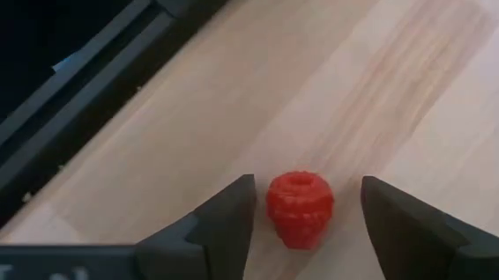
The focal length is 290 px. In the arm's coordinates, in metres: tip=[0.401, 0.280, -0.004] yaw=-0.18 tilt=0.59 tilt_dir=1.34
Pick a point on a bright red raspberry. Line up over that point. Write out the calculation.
Bright red raspberry: pixel (300, 208)
Spot straight below the gripper: (309, 197)
Offset right in the picture ≈ -0.004 m
Offset up in the picture ≈ -0.004 m
Picture right, in the arm's axes = (cos(yaw), sin(yaw)) = (cos(-0.18), sin(-0.18)) = (0.984, -0.179)
Picture up, in the arm's axes = (-sin(yaw), cos(yaw)) = (0.179, 0.984)
Move = offset right × picture right + offset up × picture up = -0.004 × (0.984, -0.179) + (-0.004) × (0.179, 0.984) = (-0.005, -0.003) m
New position = tip + move = (0.401, 0.280) + (-0.005, -0.003) = (0.396, 0.277) m
Length of the move = √((-0.005)² + (-0.003)²) = 0.006 m
Lined up before the move (within 0.02 m)? 0.006 < 0.02, so yes
